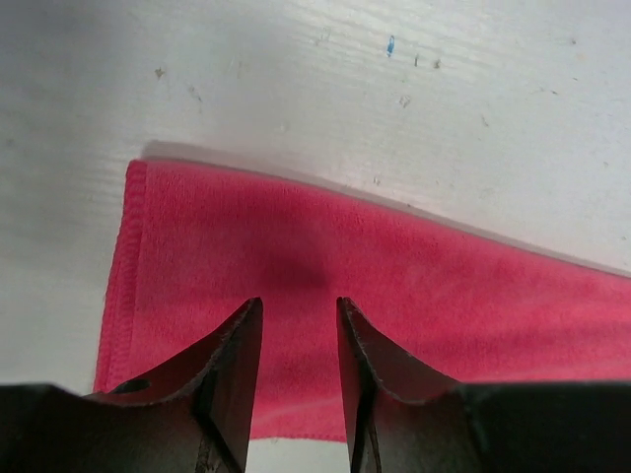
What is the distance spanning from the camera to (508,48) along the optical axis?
13.7cm

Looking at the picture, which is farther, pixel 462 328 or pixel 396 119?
pixel 462 328

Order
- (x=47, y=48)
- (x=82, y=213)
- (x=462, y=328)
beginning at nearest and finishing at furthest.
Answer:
(x=47, y=48), (x=82, y=213), (x=462, y=328)

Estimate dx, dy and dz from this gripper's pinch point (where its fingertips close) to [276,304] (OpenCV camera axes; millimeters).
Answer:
(-12, 4, 21)

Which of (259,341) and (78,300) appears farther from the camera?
(78,300)

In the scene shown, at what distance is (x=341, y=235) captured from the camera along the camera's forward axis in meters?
0.157

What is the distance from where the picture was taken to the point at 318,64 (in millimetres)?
130

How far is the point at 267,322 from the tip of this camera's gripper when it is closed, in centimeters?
3.2

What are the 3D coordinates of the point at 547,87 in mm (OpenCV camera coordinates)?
(86, -58, 145)

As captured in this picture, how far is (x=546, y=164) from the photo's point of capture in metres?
0.160

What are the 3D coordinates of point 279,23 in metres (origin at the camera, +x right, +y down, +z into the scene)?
(-0.014, -0.070, 0.123)

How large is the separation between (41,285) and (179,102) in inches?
3.66

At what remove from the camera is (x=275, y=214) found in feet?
0.491

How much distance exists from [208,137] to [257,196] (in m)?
0.027

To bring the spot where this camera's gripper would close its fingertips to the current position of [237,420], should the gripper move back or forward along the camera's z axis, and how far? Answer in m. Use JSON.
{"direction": "back", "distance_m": 0.055}

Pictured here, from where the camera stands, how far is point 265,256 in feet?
0.519

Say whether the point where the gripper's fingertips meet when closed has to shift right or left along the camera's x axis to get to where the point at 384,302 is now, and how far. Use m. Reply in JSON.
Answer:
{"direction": "right", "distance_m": 0.037}

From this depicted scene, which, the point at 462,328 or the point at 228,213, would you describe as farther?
the point at 462,328

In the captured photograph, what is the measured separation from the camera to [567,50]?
0.460ft

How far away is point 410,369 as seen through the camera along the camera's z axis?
3.20 inches

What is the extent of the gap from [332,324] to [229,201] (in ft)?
0.244

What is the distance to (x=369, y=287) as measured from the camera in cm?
17.1

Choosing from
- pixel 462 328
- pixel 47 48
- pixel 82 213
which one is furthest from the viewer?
pixel 462 328

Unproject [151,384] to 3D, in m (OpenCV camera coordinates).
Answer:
(-0.032, 0.027, 0.072)

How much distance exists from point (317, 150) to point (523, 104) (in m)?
0.081

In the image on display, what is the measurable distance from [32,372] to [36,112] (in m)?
0.116
